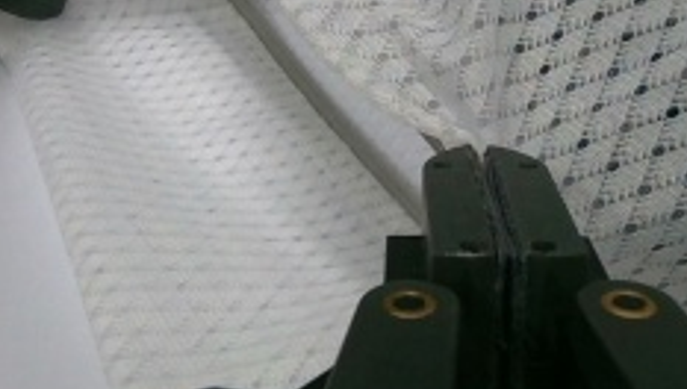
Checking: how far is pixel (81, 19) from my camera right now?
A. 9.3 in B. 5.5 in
A
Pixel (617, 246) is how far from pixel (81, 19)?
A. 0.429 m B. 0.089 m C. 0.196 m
C
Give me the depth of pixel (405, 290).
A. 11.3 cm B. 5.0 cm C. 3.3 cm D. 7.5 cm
D
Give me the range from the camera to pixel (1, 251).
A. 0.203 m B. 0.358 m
A
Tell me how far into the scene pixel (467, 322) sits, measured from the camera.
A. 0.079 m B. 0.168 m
A
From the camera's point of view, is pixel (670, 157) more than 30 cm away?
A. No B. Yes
A
